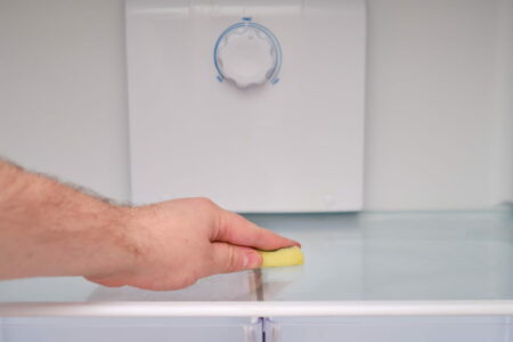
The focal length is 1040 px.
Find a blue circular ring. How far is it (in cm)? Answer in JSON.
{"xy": [263, 31], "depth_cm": 95.4}
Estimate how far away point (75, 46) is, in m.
0.999
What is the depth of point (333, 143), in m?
0.979
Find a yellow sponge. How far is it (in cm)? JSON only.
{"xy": [282, 257], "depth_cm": 85.5}
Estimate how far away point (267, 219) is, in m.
1.002
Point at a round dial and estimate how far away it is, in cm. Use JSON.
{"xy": [247, 55], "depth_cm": 93.9}
